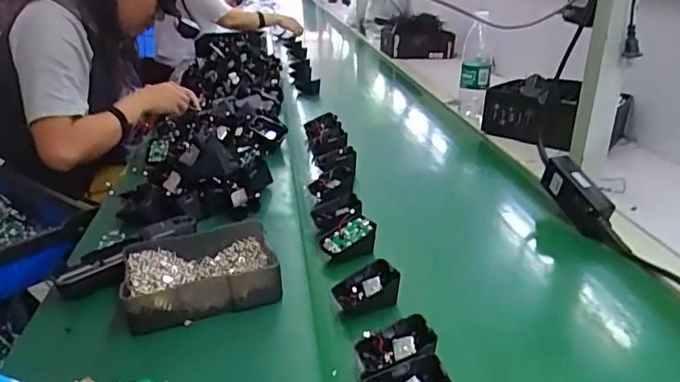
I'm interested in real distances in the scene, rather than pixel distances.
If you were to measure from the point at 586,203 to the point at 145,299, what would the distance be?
55.0cm

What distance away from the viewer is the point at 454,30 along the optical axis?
1.842 metres

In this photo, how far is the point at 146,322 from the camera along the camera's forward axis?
53.7 cm

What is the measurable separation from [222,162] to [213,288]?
291 millimetres

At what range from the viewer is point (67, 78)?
3.188 feet

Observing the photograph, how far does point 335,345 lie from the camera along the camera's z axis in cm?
54.0

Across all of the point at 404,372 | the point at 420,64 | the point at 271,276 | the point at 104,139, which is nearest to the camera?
the point at 404,372

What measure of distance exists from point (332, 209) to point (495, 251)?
18.68 inches

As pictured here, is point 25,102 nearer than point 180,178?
No

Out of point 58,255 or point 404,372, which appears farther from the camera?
point 58,255

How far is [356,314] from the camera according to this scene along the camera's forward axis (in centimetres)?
57.1

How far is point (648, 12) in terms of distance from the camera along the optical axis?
32.70 inches

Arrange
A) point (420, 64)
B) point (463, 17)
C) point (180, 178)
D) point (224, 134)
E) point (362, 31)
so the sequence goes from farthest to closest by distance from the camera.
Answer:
point (362, 31) → point (420, 64) → point (463, 17) → point (224, 134) → point (180, 178)

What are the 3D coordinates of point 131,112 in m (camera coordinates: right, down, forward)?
(-0.436, -0.164, 1.135)

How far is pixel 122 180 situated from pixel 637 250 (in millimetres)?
764

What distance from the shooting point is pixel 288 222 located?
74.6 cm

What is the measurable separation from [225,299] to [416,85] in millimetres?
1138

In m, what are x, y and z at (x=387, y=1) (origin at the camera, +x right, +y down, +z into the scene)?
(0.210, -0.833, 2.383)

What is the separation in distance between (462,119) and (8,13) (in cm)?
91.3

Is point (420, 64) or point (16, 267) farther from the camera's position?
point (420, 64)

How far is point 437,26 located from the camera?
6.267 ft

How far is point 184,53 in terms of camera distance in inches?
77.56

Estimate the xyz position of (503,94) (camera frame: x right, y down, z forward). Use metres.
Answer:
(0.336, -0.197, 1.112)
